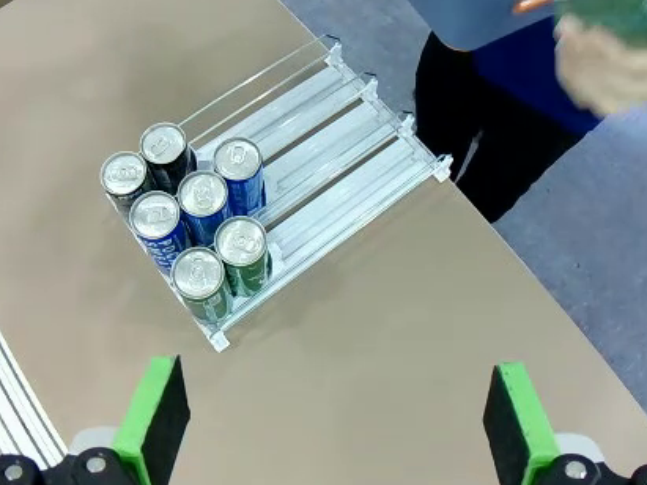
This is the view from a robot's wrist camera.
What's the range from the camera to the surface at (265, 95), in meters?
around 0.766 m
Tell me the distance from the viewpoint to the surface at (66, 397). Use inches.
around 24.3 in
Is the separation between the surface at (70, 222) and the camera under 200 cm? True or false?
true
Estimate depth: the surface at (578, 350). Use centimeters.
around 67.8 cm
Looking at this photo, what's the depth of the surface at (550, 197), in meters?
around 1.773 m
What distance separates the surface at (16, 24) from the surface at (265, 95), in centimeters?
around 45.0 cm
